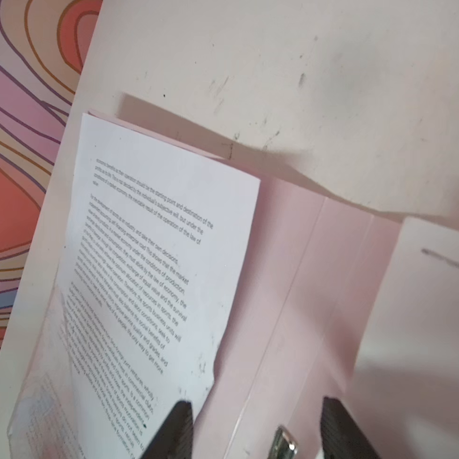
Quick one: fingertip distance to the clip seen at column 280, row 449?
The clip seen at column 280, row 449 lies roughly 45 mm from the fingertips.
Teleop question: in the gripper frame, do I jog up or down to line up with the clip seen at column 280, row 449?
To aim directly at the clip seen at column 280, row 449, the end effector must shift, in its own frame, down.
